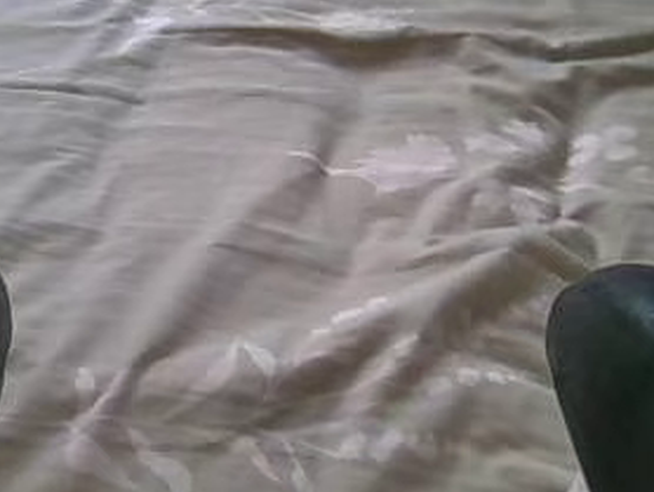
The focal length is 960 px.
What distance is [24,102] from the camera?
0.61 meters

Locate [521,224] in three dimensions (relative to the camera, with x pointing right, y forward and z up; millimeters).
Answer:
(108, 554, 12)

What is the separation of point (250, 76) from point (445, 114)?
0.13m

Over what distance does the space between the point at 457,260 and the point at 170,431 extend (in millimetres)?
186

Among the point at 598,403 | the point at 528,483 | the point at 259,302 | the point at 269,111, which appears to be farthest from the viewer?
the point at 269,111

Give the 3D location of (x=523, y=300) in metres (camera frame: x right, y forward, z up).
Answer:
(0.101, 0.512, -0.028)

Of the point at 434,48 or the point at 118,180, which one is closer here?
the point at 118,180

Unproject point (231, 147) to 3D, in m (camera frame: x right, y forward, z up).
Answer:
(-0.061, 0.596, 0.063)

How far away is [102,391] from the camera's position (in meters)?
0.45

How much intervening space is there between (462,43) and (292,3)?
13.0cm

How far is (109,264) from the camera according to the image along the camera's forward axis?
1.673ft

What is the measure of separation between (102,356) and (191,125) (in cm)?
20.0

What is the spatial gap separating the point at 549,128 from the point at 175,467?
343 millimetres

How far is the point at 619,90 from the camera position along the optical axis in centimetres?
65.9

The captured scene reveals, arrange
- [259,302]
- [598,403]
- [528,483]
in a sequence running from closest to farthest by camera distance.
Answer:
[598,403] → [528,483] → [259,302]

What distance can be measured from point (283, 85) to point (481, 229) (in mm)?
183

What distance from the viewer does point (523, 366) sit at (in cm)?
48.4

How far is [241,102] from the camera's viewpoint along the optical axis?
629 mm

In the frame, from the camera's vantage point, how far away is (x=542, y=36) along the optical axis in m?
0.69

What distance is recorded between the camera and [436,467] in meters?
0.43

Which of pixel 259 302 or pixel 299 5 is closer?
pixel 259 302

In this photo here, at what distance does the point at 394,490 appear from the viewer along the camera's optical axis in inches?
16.69
